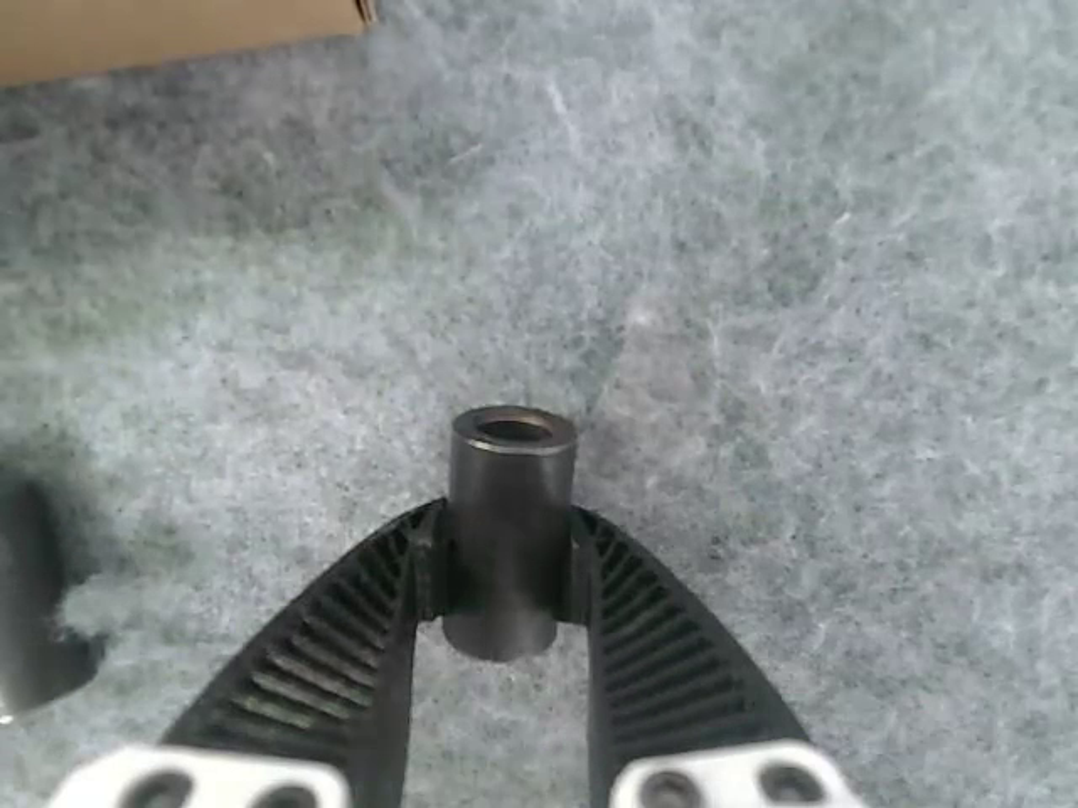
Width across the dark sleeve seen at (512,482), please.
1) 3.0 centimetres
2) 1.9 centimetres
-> 2
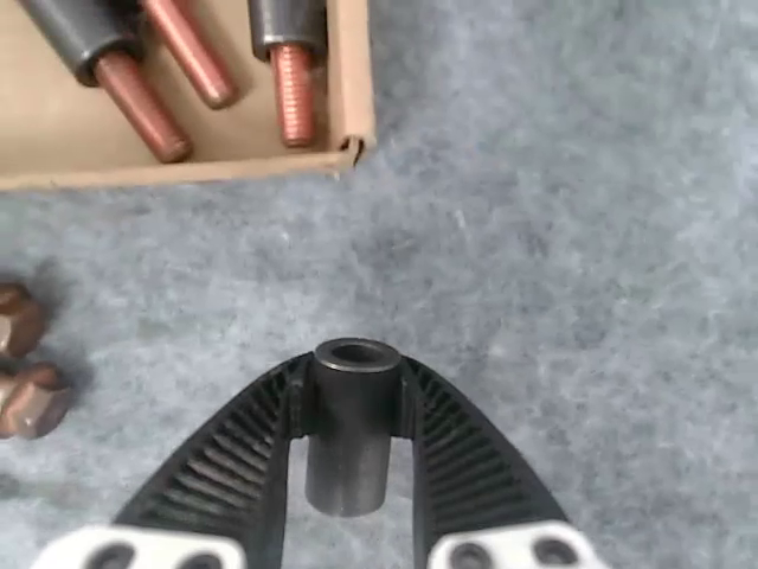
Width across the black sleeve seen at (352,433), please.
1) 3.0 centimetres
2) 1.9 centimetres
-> 2
